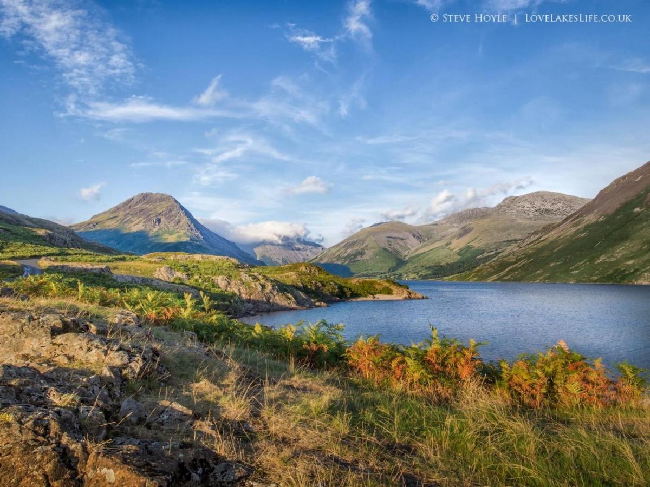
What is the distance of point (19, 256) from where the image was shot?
62.4 m

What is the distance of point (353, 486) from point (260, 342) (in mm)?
10495

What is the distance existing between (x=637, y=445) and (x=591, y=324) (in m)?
57.0

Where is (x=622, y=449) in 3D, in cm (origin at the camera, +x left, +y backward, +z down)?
(-486, -598, 337)

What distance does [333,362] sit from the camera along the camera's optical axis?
46.3ft

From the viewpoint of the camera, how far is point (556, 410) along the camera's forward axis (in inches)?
391

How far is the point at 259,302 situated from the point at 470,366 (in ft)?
197

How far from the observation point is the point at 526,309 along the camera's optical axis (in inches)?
2879

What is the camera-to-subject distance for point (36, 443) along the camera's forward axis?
398 centimetres

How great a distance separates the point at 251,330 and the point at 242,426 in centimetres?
1030

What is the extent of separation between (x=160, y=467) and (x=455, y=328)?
49904 millimetres

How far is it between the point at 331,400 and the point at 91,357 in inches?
186

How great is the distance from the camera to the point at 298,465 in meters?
4.87

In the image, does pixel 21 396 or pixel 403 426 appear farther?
pixel 403 426

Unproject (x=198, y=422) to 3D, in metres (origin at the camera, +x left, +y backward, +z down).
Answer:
(1.95, -5.64, 2.77)

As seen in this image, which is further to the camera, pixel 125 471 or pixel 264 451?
pixel 264 451

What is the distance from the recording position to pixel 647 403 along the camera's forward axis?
33.5 feet

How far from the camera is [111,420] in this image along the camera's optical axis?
520 centimetres

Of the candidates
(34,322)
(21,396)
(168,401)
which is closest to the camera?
(21,396)

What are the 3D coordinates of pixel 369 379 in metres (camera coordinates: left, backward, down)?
(-1.46, -12.06, 4.48)

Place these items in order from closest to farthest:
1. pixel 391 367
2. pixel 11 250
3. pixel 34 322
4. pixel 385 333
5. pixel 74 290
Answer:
1. pixel 34 322
2. pixel 391 367
3. pixel 74 290
4. pixel 385 333
5. pixel 11 250

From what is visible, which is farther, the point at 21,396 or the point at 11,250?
the point at 11,250

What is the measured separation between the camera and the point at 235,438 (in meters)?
5.53
